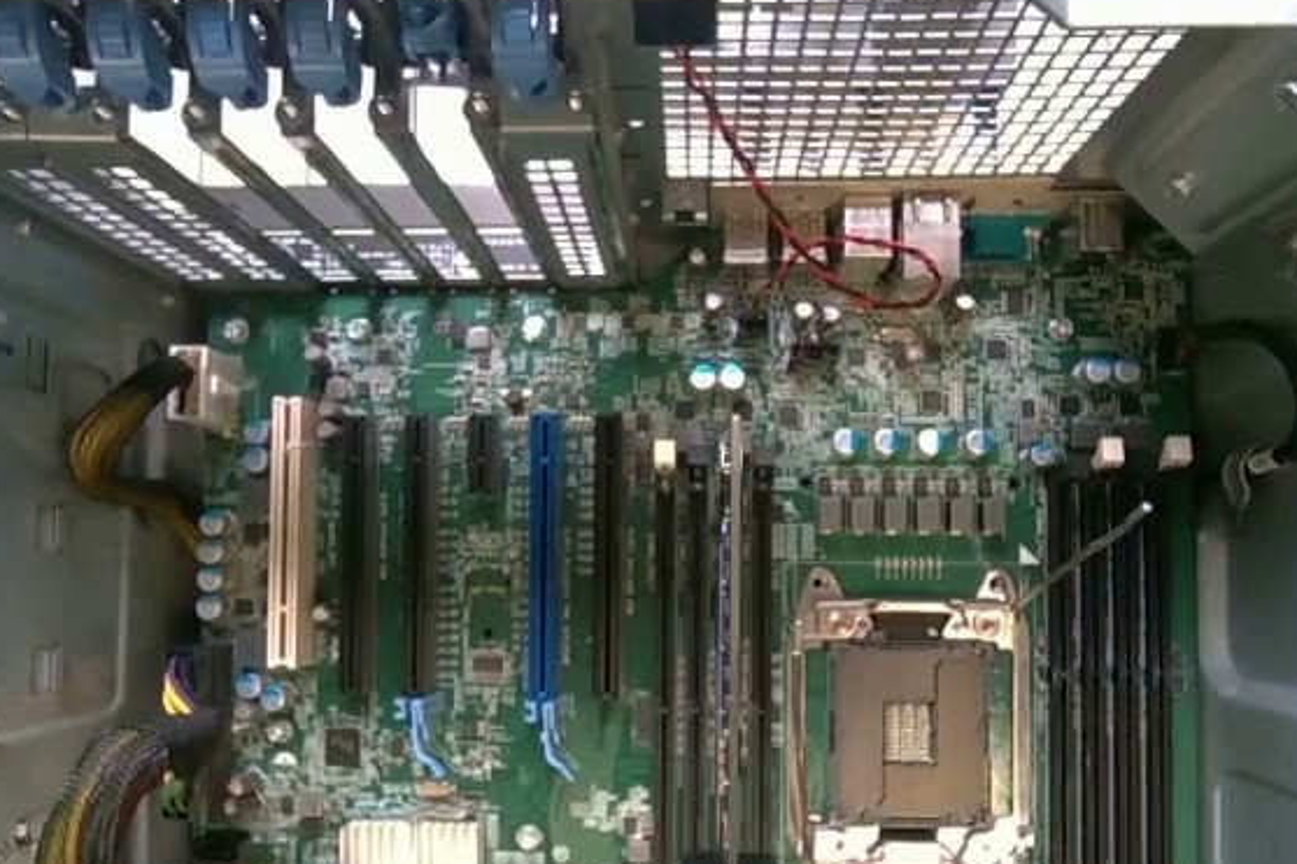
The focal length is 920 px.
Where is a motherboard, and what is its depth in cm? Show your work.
Position in the image: (594, 588)
Endpoints: (203, 622), (1193, 622)
Apparent size = 1193 - 203 = 990 px
True size ~ 32.0 cm
Distance from the camera = focal length * true size / apparent size = 920 * 32.0 / 990 = 29.7 cm
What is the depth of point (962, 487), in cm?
29.5
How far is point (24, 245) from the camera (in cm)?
23.3
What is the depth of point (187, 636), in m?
0.299
